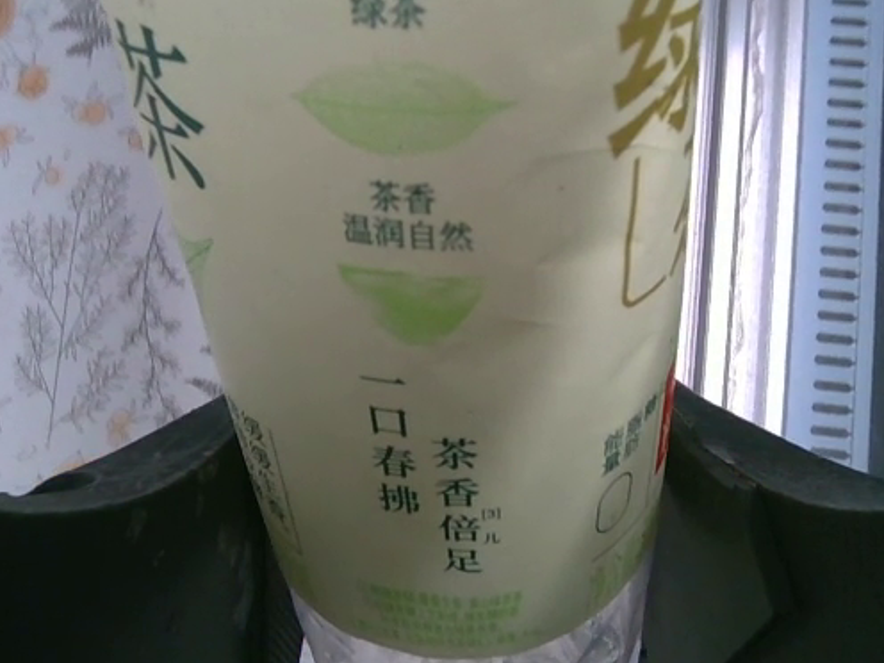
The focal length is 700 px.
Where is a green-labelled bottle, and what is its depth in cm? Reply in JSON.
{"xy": [433, 282], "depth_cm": 6.1}
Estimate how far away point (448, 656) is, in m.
0.084
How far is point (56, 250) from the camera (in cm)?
38.2
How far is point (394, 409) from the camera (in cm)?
6.7
